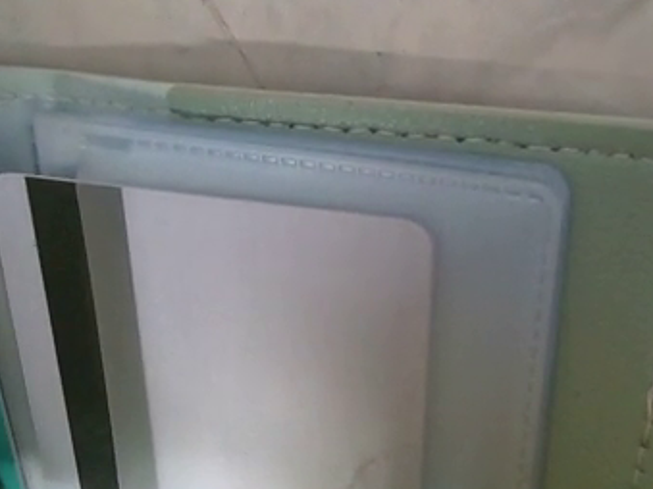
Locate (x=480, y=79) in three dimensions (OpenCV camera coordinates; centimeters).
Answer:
(1.6, -1.7, 7.7)

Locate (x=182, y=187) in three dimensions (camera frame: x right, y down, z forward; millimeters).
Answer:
(-16, -6, 88)

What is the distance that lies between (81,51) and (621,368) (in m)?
0.073

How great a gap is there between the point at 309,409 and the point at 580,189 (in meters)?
0.041

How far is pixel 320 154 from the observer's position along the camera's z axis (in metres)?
0.081

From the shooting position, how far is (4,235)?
9.8 cm

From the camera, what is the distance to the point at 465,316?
8.0cm

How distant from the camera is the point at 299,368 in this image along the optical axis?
0.294 ft

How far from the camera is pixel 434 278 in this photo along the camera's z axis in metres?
0.080

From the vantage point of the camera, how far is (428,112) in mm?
79

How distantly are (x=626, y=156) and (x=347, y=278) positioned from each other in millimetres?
32

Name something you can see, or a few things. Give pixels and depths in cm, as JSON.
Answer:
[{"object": "white card", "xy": [286, 395], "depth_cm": 9.1}, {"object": "green cover", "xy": [623, 335], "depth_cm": 7.5}]

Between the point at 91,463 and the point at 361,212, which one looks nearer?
the point at 361,212

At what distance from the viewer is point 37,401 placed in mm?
105

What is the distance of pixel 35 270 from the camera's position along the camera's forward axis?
98 millimetres

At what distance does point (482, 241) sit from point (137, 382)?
1.91 inches
